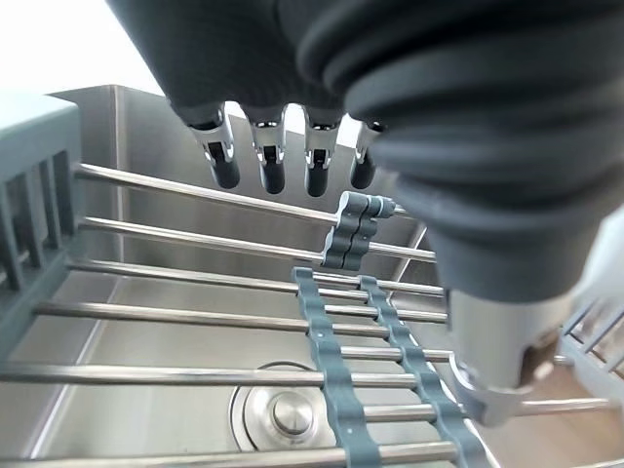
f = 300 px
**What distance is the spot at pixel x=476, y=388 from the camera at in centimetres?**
8.5cm.

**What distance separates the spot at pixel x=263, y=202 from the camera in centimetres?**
I'd estimate 19.5cm.

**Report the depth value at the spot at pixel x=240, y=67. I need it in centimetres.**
Looks like 7.4cm.

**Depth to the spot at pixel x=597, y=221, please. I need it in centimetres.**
About 5.1cm.

